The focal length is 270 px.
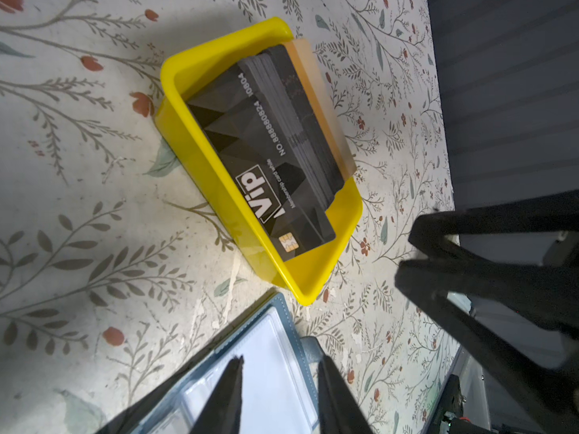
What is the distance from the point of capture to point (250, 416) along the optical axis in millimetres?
155

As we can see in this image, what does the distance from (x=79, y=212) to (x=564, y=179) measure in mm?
676

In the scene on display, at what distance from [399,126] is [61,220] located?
15.10 inches

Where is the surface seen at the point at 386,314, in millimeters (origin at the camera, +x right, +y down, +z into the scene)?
(108, 103, 305)

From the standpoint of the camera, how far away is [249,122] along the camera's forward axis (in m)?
0.129

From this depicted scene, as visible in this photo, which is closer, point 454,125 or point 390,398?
point 390,398

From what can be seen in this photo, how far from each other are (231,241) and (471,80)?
1.983 feet

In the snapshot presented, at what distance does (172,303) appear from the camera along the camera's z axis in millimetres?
135

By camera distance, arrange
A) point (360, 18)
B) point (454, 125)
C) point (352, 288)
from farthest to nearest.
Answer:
1. point (454, 125)
2. point (360, 18)
3. point (352, 288)

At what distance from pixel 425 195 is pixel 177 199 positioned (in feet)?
1.317

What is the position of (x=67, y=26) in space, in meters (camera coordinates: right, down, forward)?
(-0.096, -0.078, 0.112)

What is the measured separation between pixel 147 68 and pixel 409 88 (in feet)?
1.299

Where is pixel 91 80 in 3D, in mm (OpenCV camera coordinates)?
(-90, -58, 117)

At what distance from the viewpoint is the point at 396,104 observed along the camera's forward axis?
376 millimetres

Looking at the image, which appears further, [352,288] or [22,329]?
[352,288]

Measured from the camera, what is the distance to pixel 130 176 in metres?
0.126

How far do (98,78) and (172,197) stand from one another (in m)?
0.059

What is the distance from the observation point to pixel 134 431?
0.111 metres

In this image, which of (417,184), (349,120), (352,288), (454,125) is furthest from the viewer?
(454,125)

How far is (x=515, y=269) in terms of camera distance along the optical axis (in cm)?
8.2

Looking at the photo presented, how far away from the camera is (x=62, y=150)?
0.107 metres

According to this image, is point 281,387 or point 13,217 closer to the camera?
point 13,217

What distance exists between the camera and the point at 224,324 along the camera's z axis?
156mm
